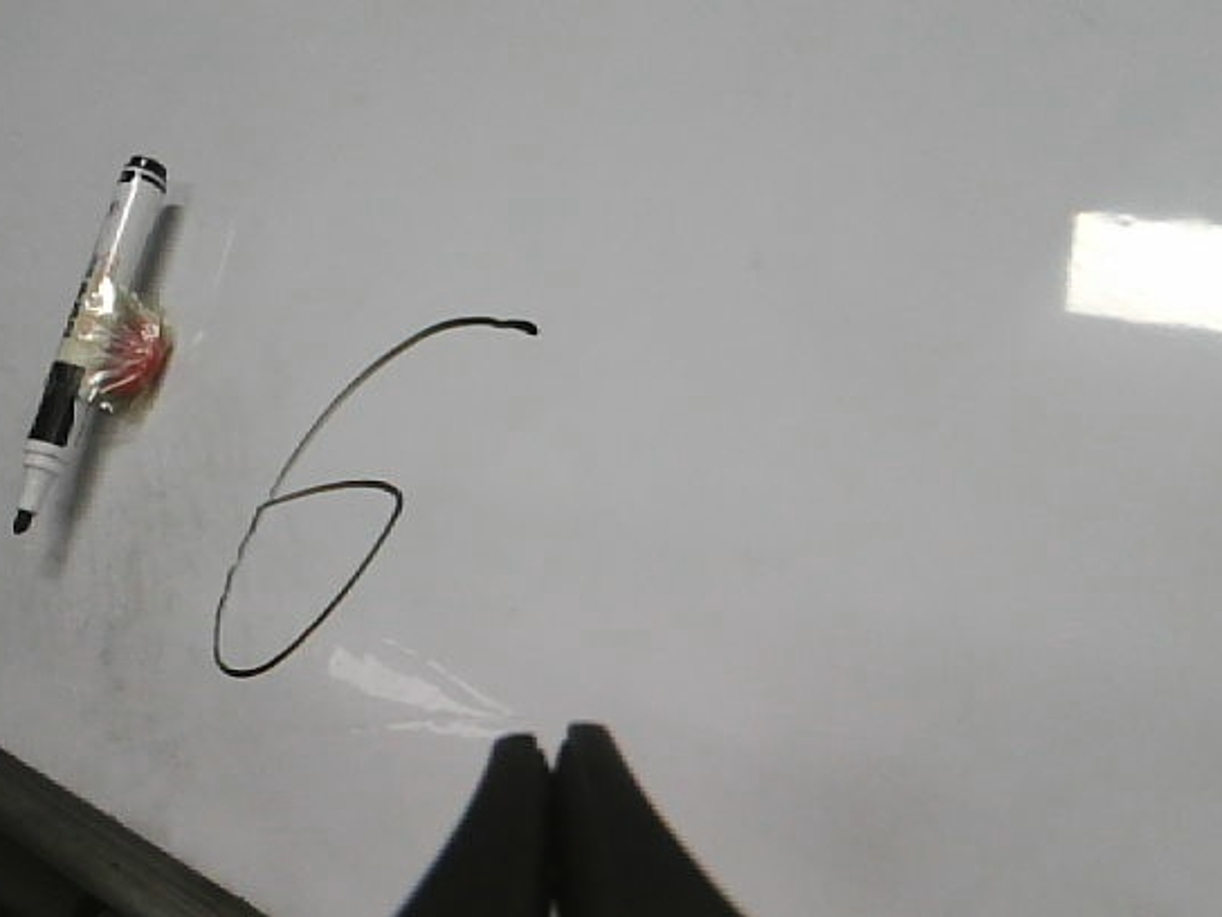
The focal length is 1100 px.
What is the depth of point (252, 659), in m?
0.331
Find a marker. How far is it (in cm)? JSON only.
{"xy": [135, 203], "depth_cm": 39.3}
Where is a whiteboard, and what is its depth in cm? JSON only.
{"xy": [881, 533], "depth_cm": 25.0}
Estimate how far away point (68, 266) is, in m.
0.446
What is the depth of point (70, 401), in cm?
37.6
